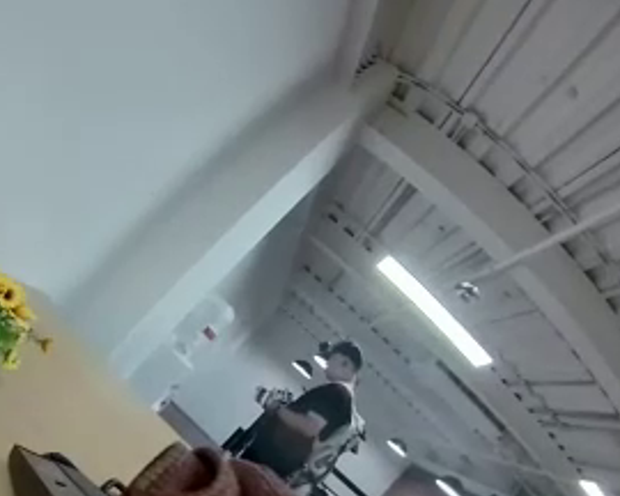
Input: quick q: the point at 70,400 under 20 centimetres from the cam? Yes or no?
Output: no
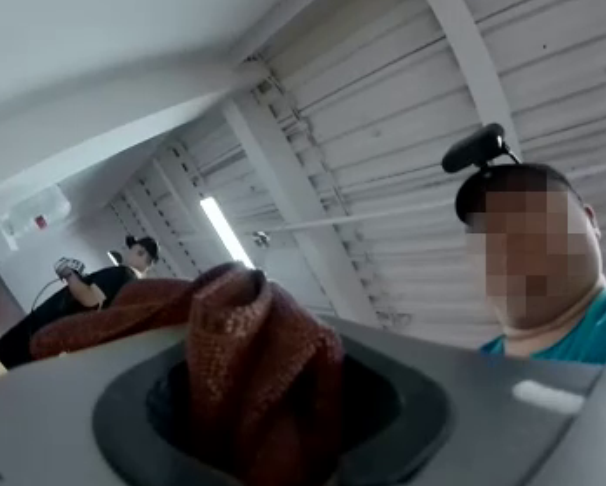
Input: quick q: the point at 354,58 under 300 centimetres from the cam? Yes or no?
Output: yes
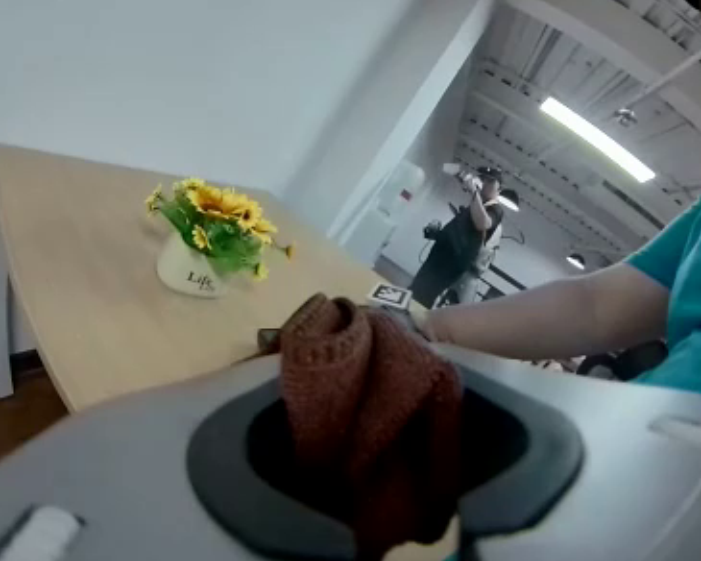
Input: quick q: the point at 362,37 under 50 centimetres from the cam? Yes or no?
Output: no
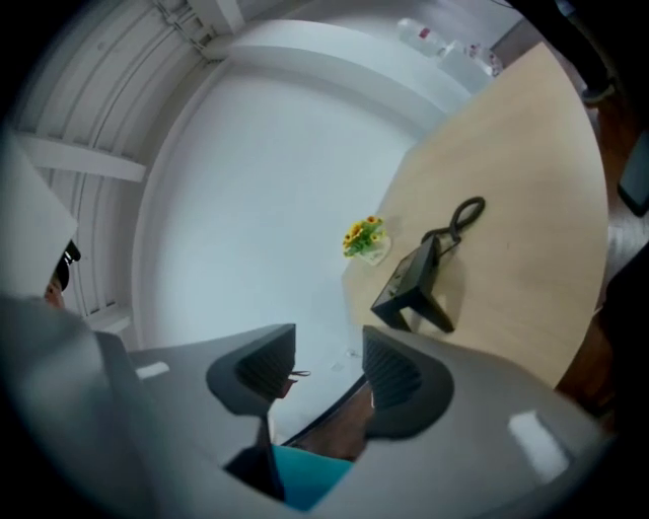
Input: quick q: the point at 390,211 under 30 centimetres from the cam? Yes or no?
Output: no
